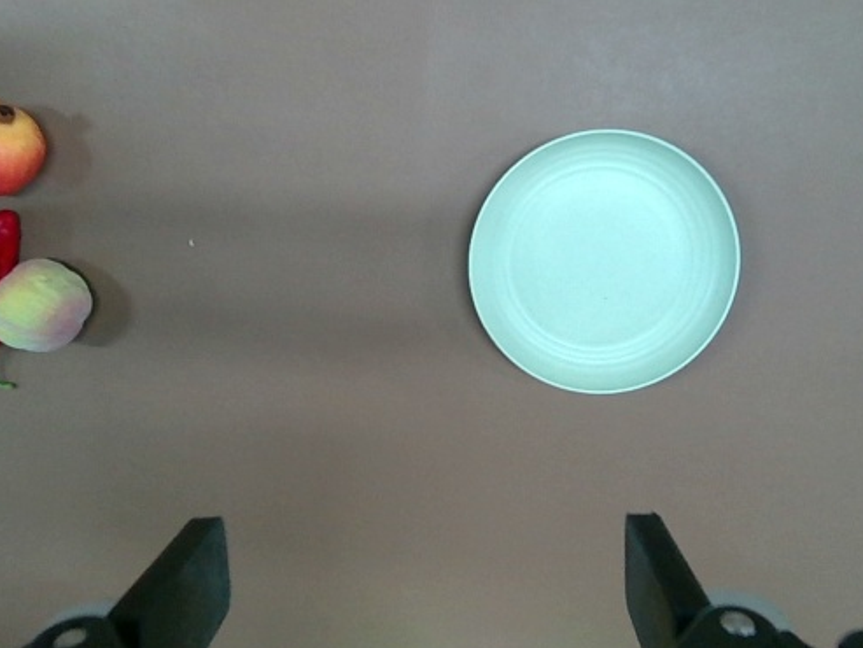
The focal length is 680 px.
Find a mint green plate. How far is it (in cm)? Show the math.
Position in the image: (604, 242)
Edge pixels: (470, 261), (739, 261)
Size in the image = 739 − 470 = 269 px
Actual size ≈ 22.6 cm
Depth = focal length × actual size ÷ size in the image = 680 × 22.6 ÷ 269 = 57.1 cm
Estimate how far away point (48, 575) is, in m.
0.704
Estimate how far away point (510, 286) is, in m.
0.591
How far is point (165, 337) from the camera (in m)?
0.636
